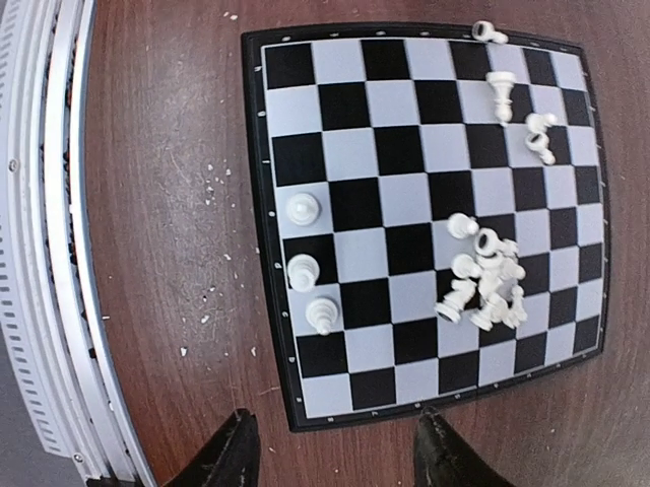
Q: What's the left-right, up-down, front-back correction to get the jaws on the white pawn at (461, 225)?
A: 8.3 centimeters to the right, 1.0 centimeters up, 13.7 centimeters forward.
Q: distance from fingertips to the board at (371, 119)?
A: 17.5 centimeters.
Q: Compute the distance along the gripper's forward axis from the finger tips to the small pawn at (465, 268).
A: 12.3 centimeters.
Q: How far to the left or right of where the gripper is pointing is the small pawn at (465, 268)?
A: 8.5 centimeters to the right.
